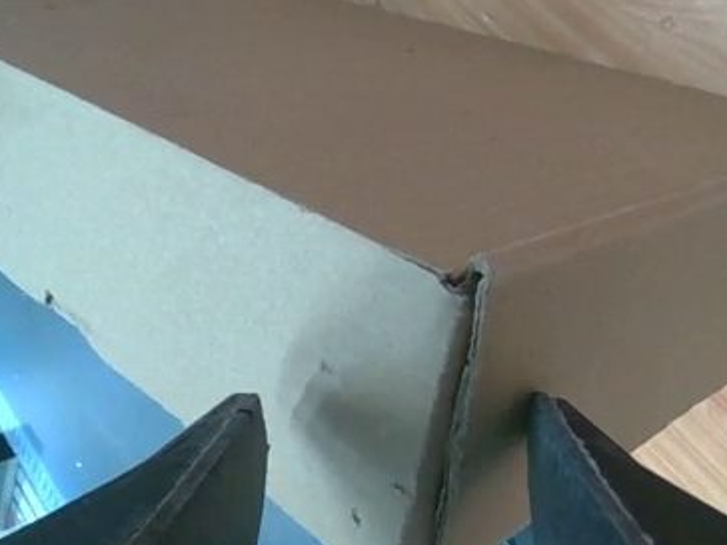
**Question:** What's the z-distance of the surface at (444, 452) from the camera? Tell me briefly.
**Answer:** 13.4 centimetres or so.

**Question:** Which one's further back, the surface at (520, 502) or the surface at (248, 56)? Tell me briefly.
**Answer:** The surface at (248, 56) is farther.

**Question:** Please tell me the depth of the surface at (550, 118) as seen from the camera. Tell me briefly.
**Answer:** Roughly 21.3 centimetres from the viewpoint.

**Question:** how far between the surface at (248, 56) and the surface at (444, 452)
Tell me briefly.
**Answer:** Best guess: 15.0 centimetres.

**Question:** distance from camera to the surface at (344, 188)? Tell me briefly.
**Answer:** Estimated at 15.3 centimetres.

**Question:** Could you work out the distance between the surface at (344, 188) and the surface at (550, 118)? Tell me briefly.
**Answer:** Approximately 8.2 centimetres.

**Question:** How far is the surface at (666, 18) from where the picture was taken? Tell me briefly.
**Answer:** I'd say 27.7 centimetres.

